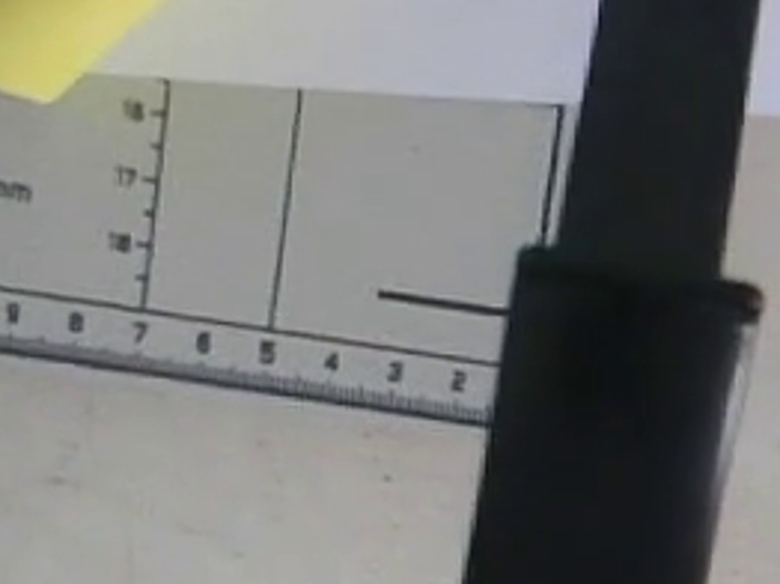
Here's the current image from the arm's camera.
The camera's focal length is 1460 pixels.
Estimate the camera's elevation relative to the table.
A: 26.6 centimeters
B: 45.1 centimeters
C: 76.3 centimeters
A
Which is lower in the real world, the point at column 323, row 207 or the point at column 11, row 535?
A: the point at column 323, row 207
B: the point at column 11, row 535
B
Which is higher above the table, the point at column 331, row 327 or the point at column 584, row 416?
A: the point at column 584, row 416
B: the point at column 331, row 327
A
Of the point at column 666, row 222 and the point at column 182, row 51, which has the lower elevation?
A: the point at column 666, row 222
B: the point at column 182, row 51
B
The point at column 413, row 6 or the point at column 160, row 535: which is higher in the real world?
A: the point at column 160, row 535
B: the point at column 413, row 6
B
